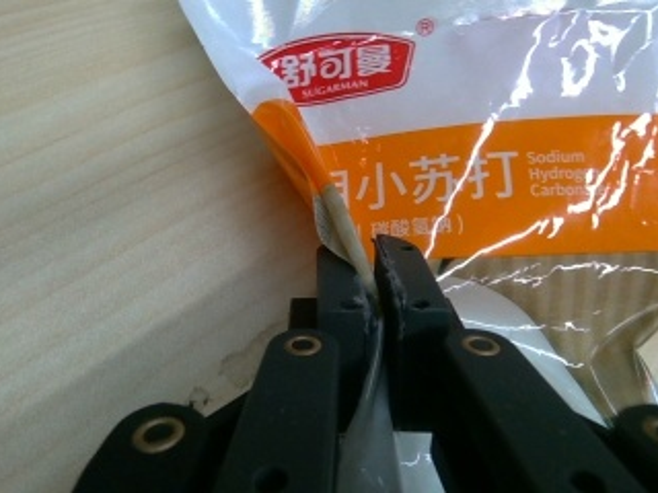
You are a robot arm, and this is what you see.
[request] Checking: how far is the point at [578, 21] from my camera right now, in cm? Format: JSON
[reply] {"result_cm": 13.0}
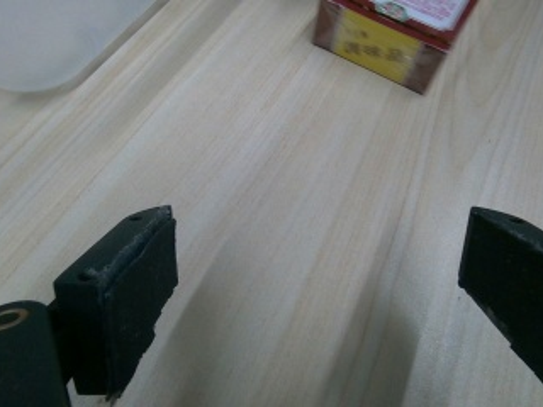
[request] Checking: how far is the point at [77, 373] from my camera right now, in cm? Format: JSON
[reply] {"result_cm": 6.6}
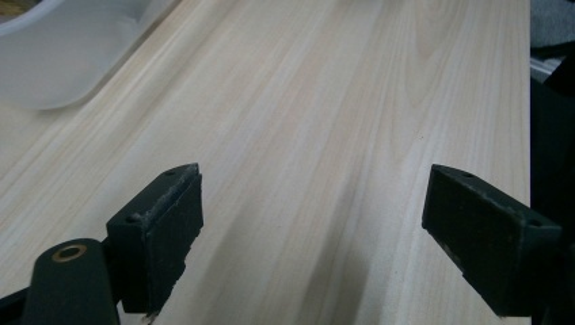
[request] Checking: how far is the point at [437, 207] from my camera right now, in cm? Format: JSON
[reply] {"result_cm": 8.8}
